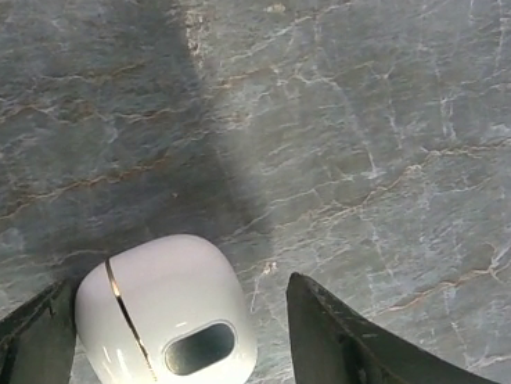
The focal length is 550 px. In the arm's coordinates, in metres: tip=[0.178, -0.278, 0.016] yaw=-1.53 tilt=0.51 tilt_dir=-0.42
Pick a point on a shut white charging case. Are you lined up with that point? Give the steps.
Shut white charging case: at (166, 326)
Where the gripper would land: (182, 291)
Gap right in the image ≈ -0.008 m
Gap up in the image ≈ 0.003 m
Image right, in the arm's axes = (cos(yaw), sin(yaw)) = (cos(-1.53), sin(-1.53)) = (0.041, -0.999)
Image up, in the arm's axes = (-sin(yaw), cos(yaw)) = (0.999, 0.041)
Move = gap right × image right + gap up × image up = -0.008 × (0.041, -0.999) + 0.003 × (0.999, 0.041) = (0.003, 0.008) m
Target = tip + move = (0.178, -0.278) + (0.003, 0.008) = (0.181, -0.270) m
Distance to move = √(0.003² + 0.008²) = 0.009 m
Lined up (within 0.02 m)? 0.009 < 0.02, so yes
